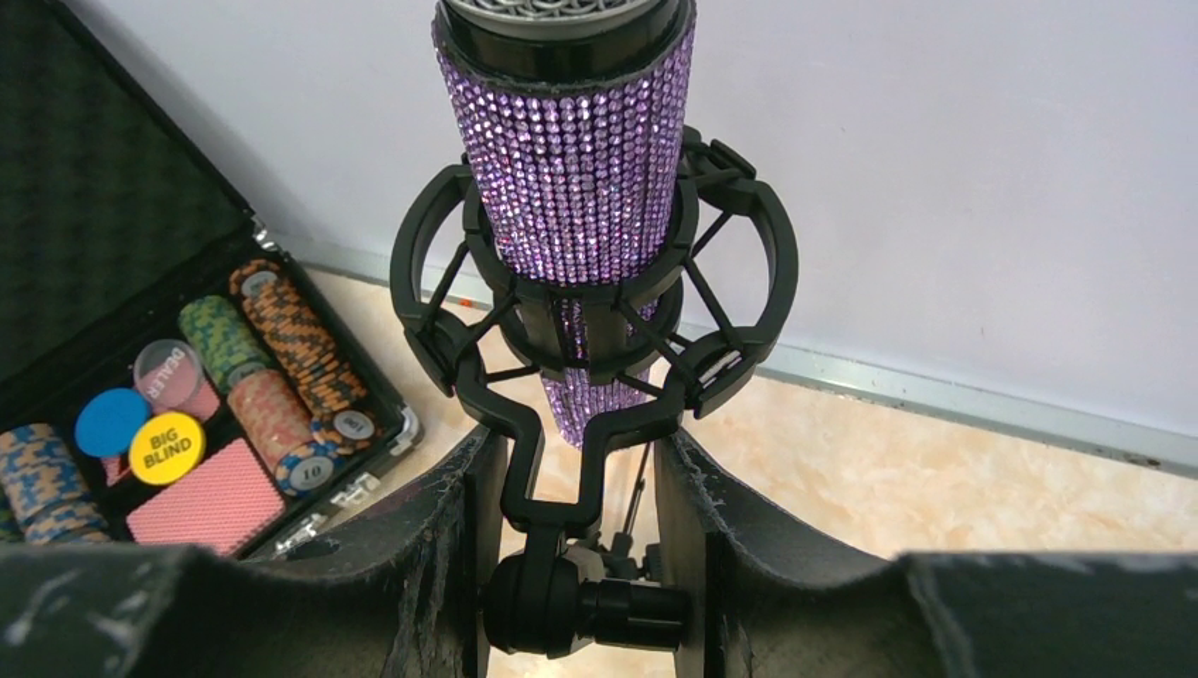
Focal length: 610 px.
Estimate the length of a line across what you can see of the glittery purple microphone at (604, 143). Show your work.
Physical size ≈ 3.6 cm
Endpoints: (465, 143), (680, 143)
Apparent size = 680 - 465 = 215 px
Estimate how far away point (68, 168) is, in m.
0.38
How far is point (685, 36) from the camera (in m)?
0.09
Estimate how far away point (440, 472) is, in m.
0.10
